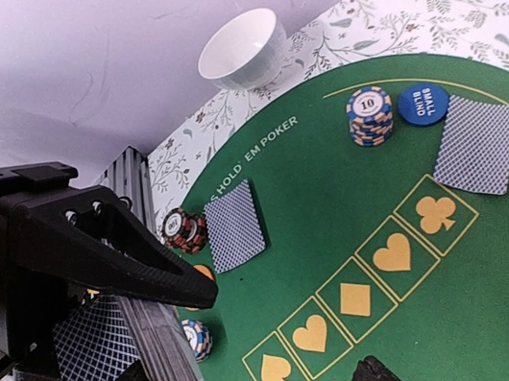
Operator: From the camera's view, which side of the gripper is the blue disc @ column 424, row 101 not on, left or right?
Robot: left
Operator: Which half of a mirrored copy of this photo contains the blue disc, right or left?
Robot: left
